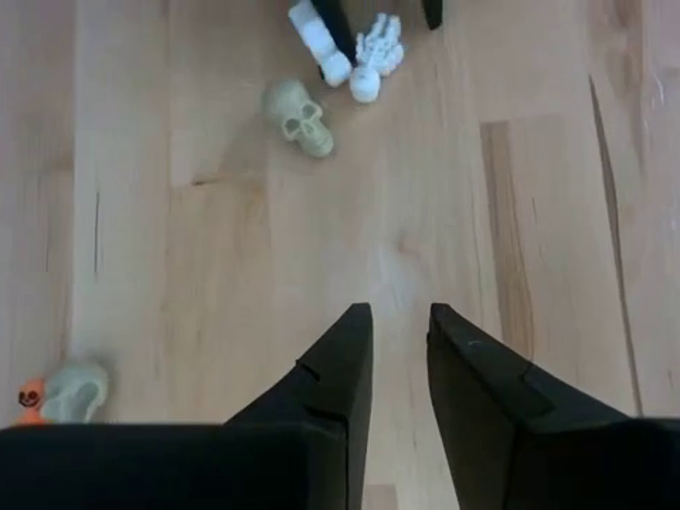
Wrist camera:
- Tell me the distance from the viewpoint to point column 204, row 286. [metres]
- Around 0.192m
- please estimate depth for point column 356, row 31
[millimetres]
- Around 193mm
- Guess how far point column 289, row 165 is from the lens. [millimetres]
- Around 192mm
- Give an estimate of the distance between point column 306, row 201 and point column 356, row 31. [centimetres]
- Around 7.5cm
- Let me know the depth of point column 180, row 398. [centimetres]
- Around 18.9cm
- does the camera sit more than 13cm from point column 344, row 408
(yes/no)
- No
